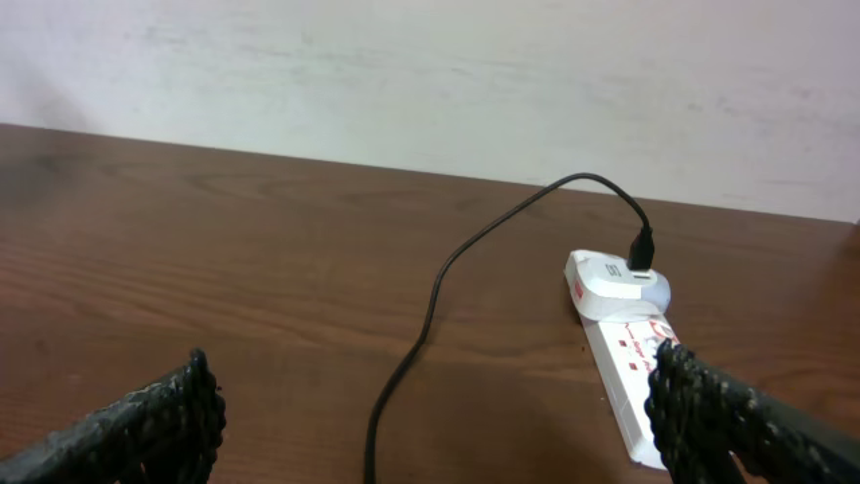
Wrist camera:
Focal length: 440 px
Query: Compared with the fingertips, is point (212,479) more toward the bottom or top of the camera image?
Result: Bottom
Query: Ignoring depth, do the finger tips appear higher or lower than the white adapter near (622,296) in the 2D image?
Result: Lower
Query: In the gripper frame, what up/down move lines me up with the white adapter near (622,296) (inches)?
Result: Down: 4.0 in
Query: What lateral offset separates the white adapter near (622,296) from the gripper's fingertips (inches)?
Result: Right: 5.8 in
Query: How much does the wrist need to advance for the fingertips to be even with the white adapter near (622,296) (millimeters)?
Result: 208 mm
